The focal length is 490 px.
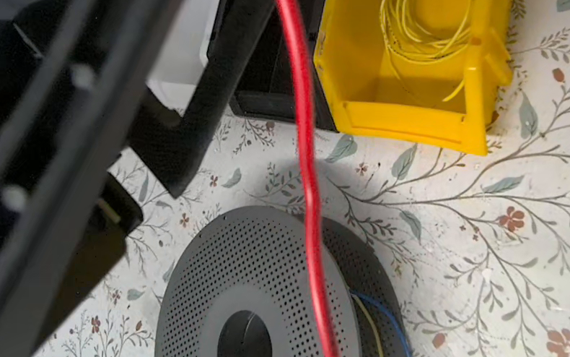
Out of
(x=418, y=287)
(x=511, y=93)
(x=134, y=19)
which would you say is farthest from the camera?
(x=418, y=287)

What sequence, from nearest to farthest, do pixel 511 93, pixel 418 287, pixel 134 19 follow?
pixel 134 19 < pixel 511 93 < pixel 418 287

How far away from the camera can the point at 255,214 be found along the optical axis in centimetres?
38.1

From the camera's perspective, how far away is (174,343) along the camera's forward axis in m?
0.42

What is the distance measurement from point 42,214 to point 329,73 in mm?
304

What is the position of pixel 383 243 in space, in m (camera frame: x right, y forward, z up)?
(0.078, 0.380, -0.047)

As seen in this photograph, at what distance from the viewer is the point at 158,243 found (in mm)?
558

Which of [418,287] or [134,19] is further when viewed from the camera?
[418,287]

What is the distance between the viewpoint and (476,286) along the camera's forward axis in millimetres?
330

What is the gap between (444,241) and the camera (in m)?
0.35

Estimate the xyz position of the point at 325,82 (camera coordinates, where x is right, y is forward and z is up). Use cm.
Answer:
(3.0, 35.4, 6.7)

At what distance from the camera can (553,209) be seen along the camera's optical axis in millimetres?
303

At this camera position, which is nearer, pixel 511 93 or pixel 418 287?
pixel 511 93

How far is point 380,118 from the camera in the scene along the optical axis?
35.1 centimetres

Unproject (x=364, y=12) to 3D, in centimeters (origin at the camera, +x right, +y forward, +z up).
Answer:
(6.3, 36.5, 12.1)

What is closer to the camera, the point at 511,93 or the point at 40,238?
the point at 40,238

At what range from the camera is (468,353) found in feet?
1.07

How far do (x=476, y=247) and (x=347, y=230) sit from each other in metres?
0.11

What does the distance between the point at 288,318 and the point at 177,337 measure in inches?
4.55

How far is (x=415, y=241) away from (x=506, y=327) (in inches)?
3.23

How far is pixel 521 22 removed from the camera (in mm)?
329

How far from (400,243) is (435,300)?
4.7cm
